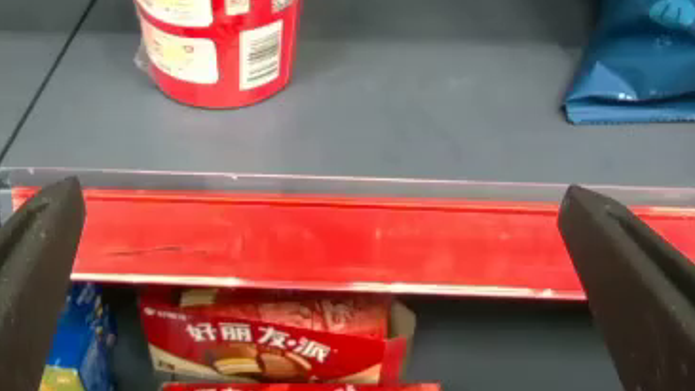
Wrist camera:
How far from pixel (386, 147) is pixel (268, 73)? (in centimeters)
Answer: 6.2
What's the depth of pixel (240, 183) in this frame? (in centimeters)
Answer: 24.3
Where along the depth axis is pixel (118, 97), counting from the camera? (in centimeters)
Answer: 28.6
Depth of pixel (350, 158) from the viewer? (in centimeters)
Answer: 25.3
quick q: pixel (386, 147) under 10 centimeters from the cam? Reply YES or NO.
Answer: NO
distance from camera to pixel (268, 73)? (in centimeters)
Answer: 27.2
